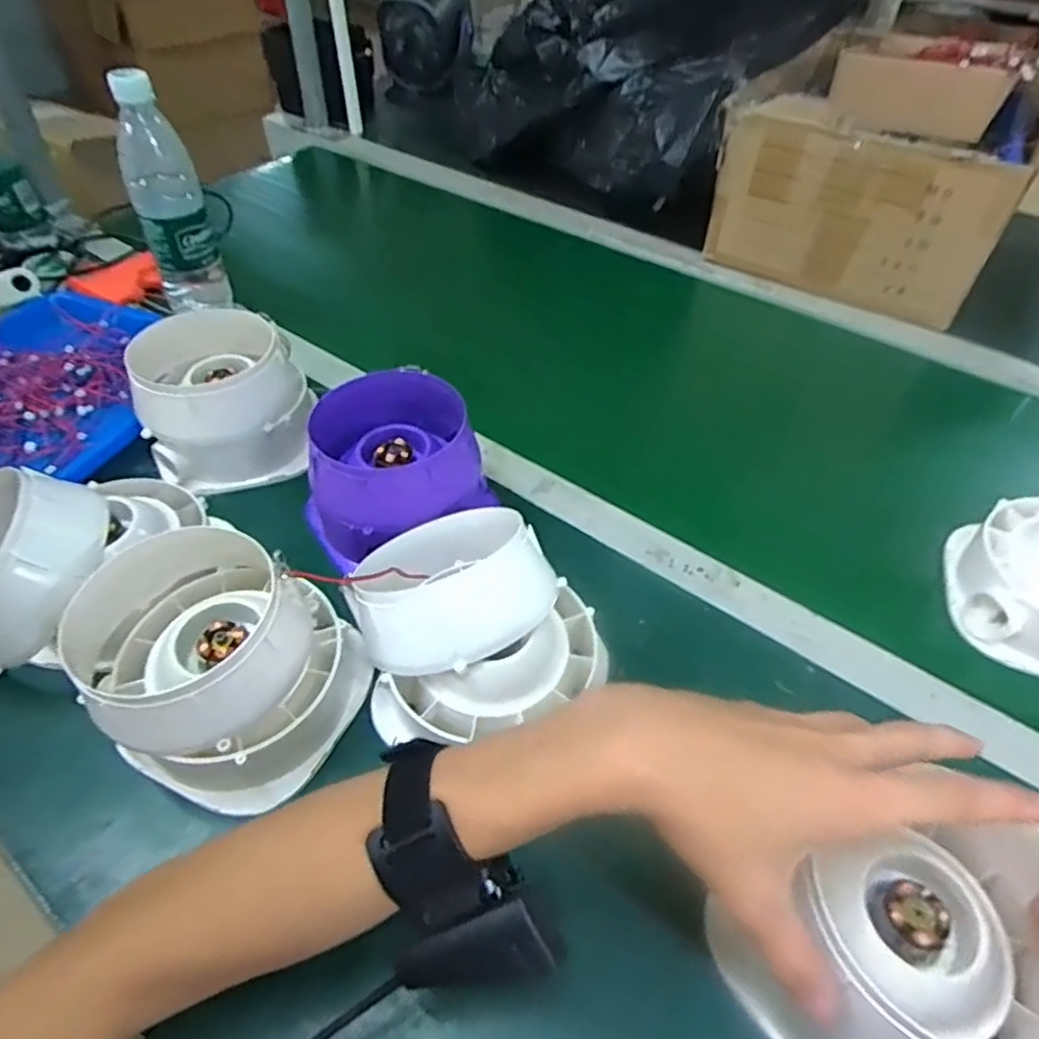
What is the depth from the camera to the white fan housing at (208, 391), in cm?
59.5
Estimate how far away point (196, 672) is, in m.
0.359
